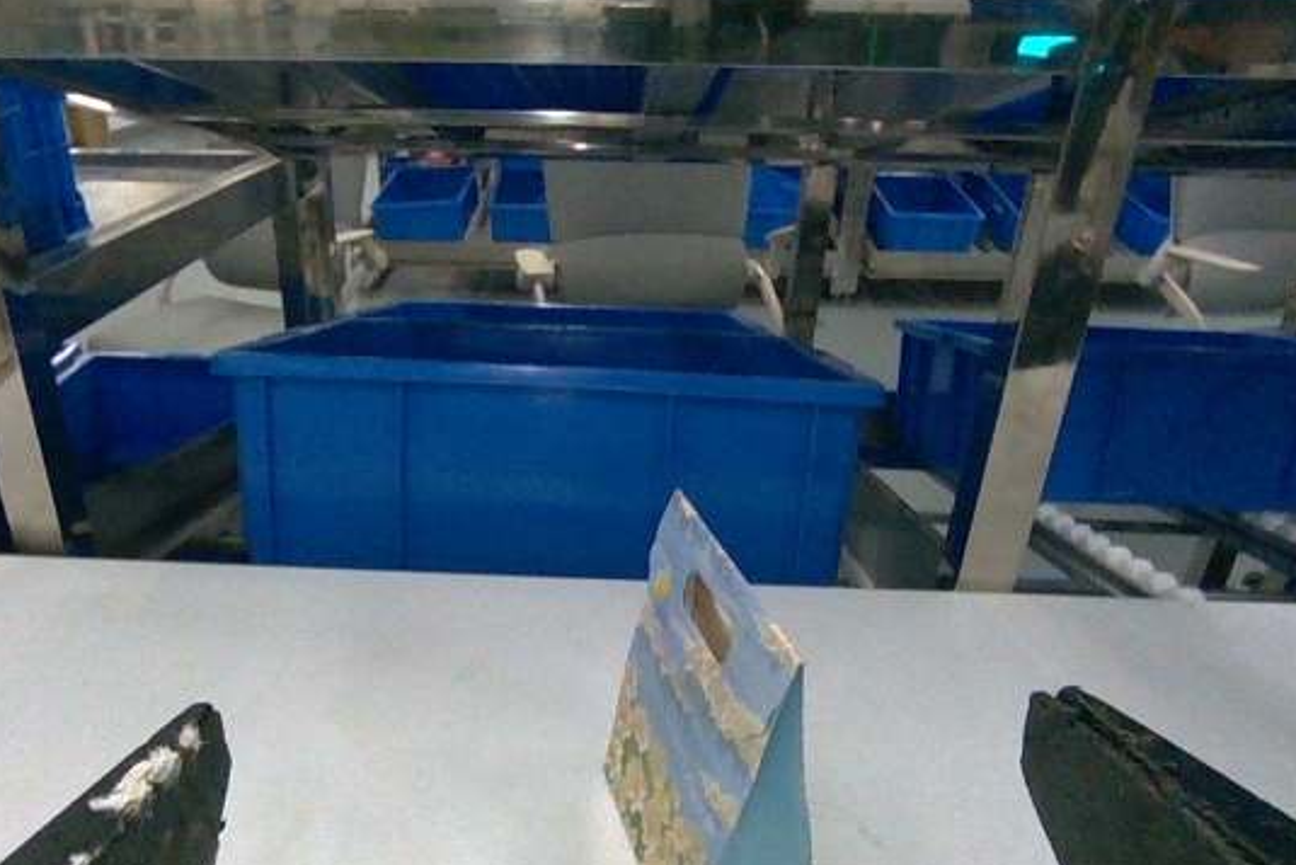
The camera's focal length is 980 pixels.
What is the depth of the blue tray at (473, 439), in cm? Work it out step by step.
Actual span ≈ 44.2 cm
Opposite edges: (238, 432), (856, 451)
Span in pixels = √((856 − 238)² + (451 − 432)²) = 618 px
Depth = focal length × actual span / span in pixels = 980 × 44.2 / 618 = 70.1 cm
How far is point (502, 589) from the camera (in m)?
0.641
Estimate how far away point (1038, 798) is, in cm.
10.5
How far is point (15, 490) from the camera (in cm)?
66.2
